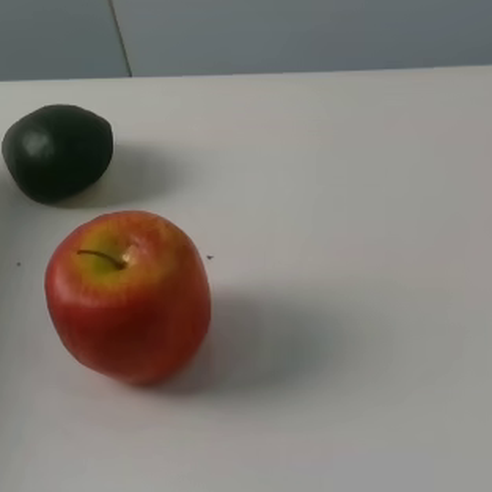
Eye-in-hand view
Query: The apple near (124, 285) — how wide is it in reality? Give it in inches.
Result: 3.0
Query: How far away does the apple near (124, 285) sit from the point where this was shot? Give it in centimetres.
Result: 44.3
